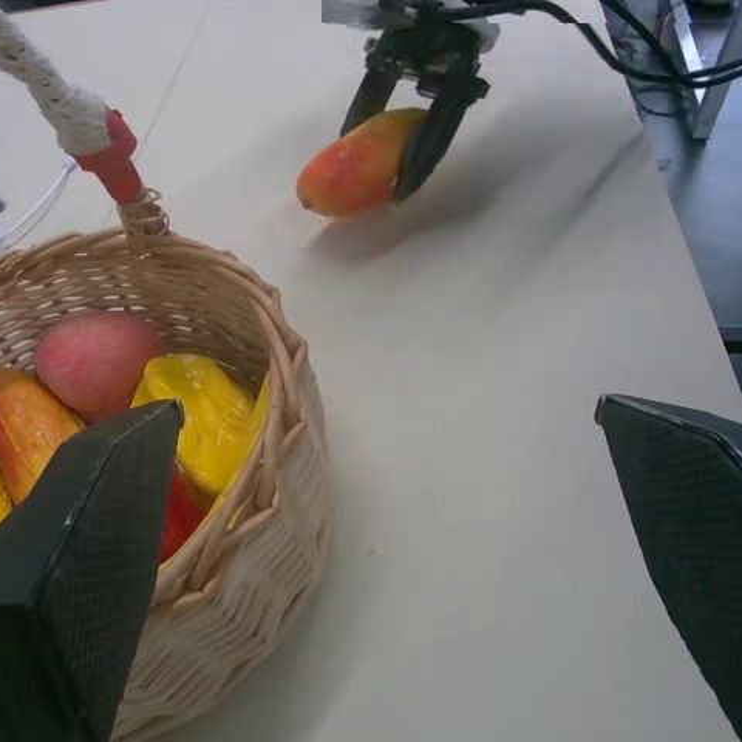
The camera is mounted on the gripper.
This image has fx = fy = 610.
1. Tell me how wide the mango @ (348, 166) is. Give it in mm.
approximately 46 mm
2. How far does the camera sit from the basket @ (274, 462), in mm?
approximately 176 mm
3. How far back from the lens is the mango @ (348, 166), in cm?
approximately 35.8 cm
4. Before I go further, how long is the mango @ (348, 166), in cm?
approximately 7.3 cm
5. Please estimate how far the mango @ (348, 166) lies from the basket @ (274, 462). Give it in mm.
approximately 236 mm
